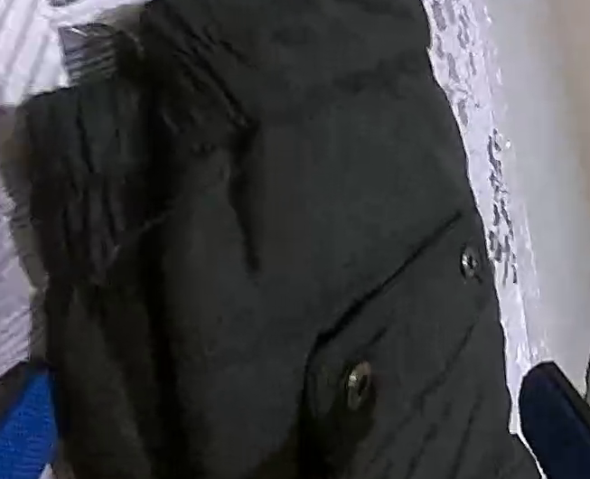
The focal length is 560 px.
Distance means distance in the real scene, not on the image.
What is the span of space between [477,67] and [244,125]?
0.466 meters

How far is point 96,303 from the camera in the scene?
0.107 meters

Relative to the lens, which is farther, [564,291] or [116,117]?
[564,291]

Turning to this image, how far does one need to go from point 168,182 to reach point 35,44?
47mm

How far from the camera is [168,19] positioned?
0.363 ft

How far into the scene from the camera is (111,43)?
0.432 ft

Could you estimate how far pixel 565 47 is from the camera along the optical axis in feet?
5.546

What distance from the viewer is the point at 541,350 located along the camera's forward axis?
2.383 feet

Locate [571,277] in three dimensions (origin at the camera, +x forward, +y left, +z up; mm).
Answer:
(1054, -574, -83)

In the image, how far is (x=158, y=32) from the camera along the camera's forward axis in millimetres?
111

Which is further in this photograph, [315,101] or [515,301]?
[515,301]

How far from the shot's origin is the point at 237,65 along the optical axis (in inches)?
4.70

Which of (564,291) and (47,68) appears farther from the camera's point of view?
(564,291)

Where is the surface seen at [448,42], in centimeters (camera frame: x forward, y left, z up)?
(43.5, -13.0, 16.4)

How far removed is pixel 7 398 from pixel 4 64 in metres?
0.070

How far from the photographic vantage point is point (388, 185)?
161 mm

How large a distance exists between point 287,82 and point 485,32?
1.757ft

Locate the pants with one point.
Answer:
[279,275]
